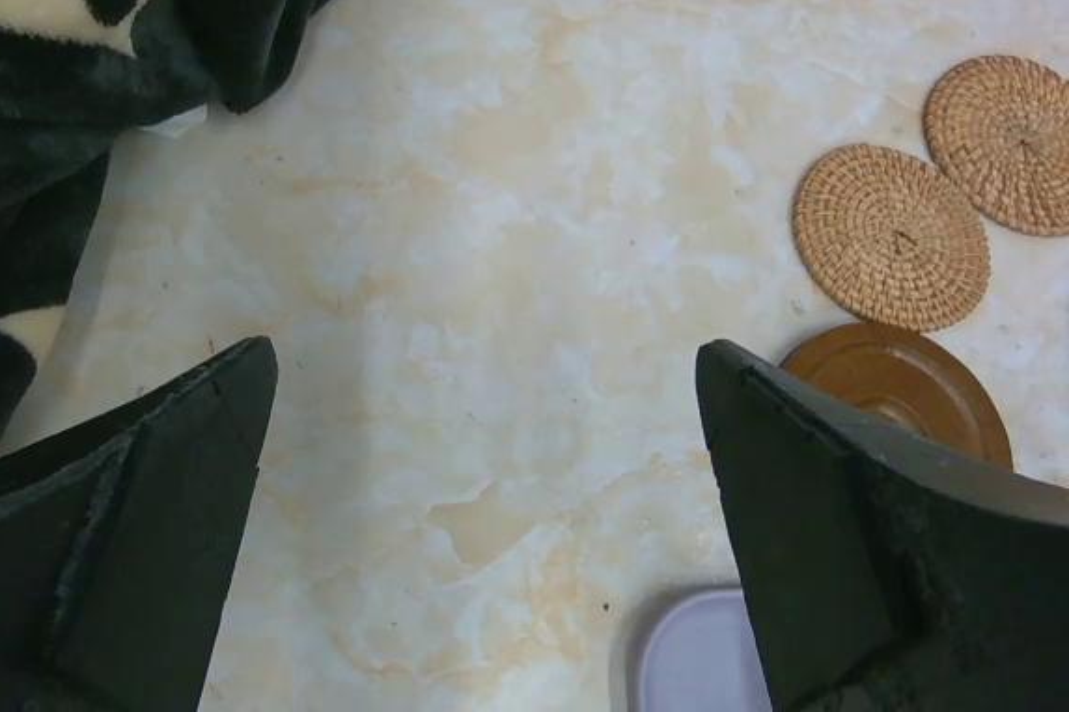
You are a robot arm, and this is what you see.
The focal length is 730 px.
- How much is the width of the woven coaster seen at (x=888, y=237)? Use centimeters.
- Close to 10.1 cm.
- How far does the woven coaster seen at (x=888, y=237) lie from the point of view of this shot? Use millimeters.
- The woven coaster seen at (x=888, y=237) sits about 353 mm away.
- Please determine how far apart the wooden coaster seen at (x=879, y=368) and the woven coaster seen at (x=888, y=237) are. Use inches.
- I'd say 2.7 in.
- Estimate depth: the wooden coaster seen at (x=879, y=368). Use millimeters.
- It's roughly 324 mm from the lens.
